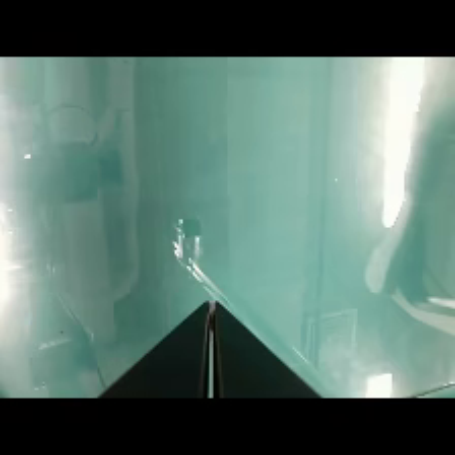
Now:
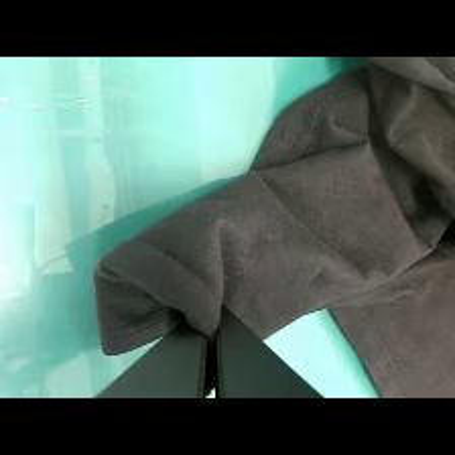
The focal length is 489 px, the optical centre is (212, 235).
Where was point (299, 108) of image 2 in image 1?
out of view
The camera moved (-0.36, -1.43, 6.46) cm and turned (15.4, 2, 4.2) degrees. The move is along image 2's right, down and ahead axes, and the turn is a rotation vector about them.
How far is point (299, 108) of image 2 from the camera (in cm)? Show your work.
In image 1: out of view, so can't triangulate
Depth ≈ 27.0 cm
